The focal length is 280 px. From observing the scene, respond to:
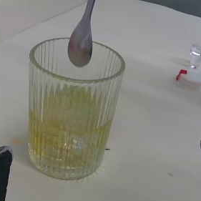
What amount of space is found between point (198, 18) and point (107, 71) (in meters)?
0.496

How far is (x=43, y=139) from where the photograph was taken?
0.212 metres

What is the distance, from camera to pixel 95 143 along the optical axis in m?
0.214

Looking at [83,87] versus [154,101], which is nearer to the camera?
[83,87]

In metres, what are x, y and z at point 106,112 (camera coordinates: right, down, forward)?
(0.004, 0.009, 0.204)

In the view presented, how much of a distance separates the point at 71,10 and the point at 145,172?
41.7 cm

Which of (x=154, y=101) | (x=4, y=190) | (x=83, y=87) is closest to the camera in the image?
(x=4, y=190)

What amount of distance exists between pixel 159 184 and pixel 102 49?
121mm

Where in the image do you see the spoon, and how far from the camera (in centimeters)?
(83,44), 17.1 centimeters

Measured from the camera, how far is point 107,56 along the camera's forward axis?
23.0 centimetres

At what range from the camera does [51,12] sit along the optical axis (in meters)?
0.544

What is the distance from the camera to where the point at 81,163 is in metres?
0.220

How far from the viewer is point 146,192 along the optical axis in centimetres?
22.7

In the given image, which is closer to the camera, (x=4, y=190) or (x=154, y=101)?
(x=4, y=190)

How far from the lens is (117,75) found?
7.65 inches

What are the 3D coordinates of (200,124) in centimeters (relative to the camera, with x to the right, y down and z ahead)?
(11.0, 2.6, 31.9)

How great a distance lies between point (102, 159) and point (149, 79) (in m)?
0.169

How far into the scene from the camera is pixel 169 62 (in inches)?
17.16
